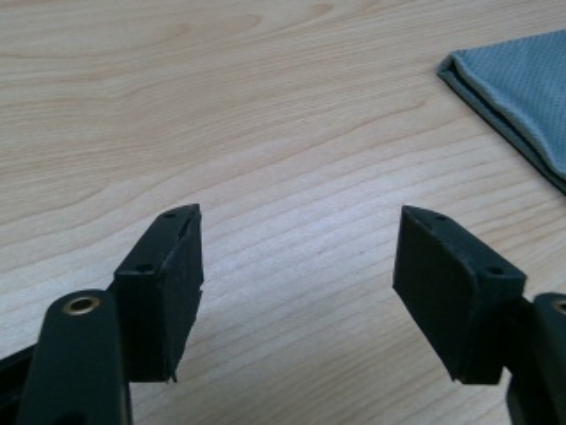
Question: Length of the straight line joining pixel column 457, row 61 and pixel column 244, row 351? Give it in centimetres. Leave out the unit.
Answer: 18.6

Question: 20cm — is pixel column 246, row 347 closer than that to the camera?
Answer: Yes

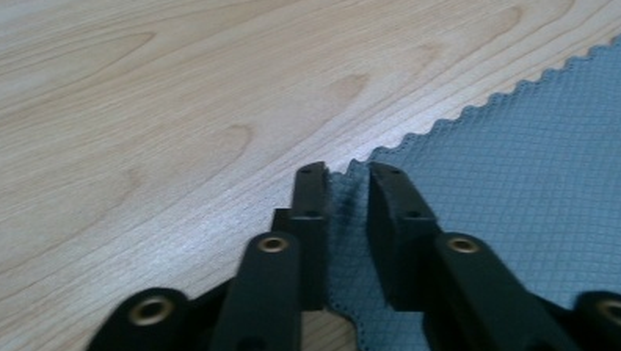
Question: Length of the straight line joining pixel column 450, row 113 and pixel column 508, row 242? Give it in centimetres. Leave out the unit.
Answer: 5.5

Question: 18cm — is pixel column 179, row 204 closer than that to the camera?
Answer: Yes

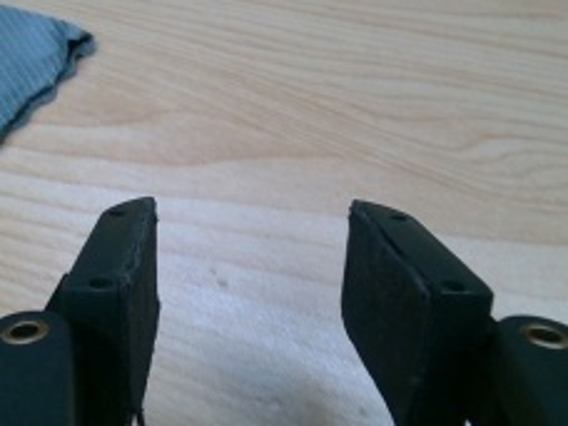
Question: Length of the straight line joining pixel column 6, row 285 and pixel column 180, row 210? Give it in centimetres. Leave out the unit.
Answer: 5.2

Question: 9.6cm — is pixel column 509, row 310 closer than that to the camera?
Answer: No

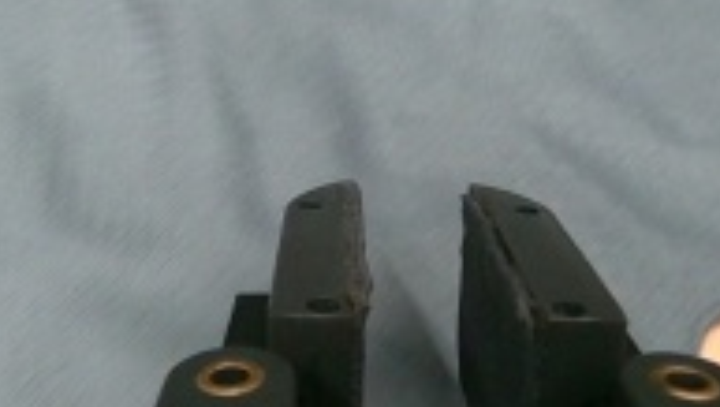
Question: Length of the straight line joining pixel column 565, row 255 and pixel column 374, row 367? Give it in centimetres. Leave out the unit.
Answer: 4.2

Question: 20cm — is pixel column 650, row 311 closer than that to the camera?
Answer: Yes

